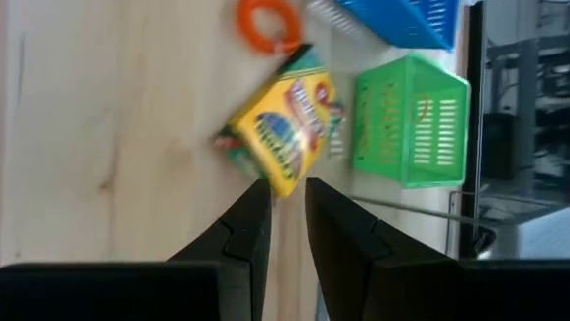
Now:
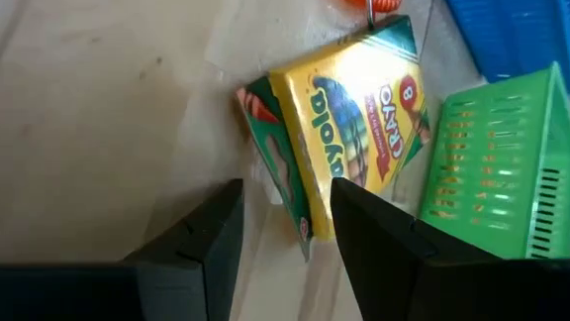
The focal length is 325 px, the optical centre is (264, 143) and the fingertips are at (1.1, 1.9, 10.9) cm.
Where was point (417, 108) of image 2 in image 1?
[330, 100]
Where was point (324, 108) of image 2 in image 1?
[266, 129]
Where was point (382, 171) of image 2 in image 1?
[312, 148]
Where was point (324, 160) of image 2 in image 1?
[272, 157]
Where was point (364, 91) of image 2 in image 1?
[289, 108]
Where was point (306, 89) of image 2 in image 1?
[252, 124]
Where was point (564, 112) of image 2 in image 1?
[433, 69]
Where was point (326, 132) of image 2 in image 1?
[270, 141]
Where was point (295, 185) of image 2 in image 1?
[259, 173]
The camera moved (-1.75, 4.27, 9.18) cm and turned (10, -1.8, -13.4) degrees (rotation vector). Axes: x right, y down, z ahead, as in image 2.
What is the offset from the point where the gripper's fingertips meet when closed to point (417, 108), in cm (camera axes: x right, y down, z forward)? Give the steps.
Match in image 1: (330, 100)
Lens distortion: small
With the camera's turn undone = (330, 100) rotated by (-10, 1.8, 13.4) degrees = (342, 174)
Parallax in x = 342 - 417 = -75 px
Pixels from centre = 342 - 264 = 78 px
Depth = (focal length · move right - pixels from centre · move ahead) / parallax = (325 · (-1.75) - 78 · 9.18) / (-75) = (-568.75 - 716.04) / (-75) = -1284.79 / (-75) = 17.1 cm
Right of the camera = (x - centre x) · depth / focal length = (417 - 264) · 17.1 / 325 = 8.1 cm
Down from the camera = (y - centre y) · depth / focal length = (108 - 143) · 17.1 / 325 = -1.8 cm
Offset = (right, down, depth) - fingertips = (8.1, -1.8, 17.1) - (1.1, 1.9, 10.9) = (7.0, -3.7, 6.2) cm
Would closing now pinch that exact spot? no
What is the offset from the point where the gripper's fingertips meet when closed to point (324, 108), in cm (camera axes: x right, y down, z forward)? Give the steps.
Match in image 1: (266, 129)
Lens distortion: small
With the camera's turn undone = (266, 129) rotated by (-10, 1.8, 13.4) degrees = (273, 188)
Parallax in y = 188 - 108 = 80 px
Pixels from centre = 188 - 143 = 45 px
Depth = (focal length · move down - pixels from centre · move ahead) / parallax = (325 · 4.27 - 45 · 9.18) / 80 = (1387.75 - 413.1) / 80 = 974.65 / 80 = 12.2 cm
Right of the camera = (x - centre x) · depth / focal length = (324 - 264) · 12.2 / 325 = 2.3 cm
Down from the camera = (y - centre y) · depth / focal length = (108 - 143) · 12.2 / 325 = -1.3 cm
Offset = (right, down, depth) - fingertips = (2.3, -1.3, 12.2) - (1.1, 1.9, 10.9) = (1.2, -3.2, 1.3) cm
Would closing now pinch that exact spot? no
